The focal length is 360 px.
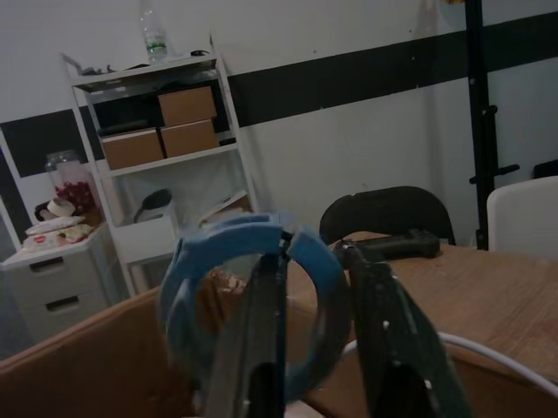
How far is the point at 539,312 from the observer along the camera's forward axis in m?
0.429

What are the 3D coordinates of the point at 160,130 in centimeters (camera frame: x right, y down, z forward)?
(-47.1, -30.1, 138.0)

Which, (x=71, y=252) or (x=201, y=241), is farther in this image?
(x=71, y=252)

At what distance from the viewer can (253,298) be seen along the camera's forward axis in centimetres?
7.8

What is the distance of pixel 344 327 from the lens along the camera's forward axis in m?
0.098

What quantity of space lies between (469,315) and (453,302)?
3.6cm

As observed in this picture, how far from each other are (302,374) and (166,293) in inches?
1.75

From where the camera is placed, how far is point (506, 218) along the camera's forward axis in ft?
2.715

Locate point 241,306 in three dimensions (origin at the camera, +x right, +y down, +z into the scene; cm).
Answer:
(-0.9, 2.2, 7.8)

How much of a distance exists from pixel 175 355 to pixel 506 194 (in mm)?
920

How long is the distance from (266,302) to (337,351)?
0.118 ft

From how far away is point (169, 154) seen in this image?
137.7 centimetres

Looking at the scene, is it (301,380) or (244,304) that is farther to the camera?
(301,380)

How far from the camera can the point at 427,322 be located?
0.239ft

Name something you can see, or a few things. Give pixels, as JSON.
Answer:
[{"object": "blue plastic ring", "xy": [230, 242]}]

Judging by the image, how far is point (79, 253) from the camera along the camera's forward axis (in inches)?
47.48

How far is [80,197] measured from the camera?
1.482 meters

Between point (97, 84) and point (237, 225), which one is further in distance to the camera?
point (97, 84)
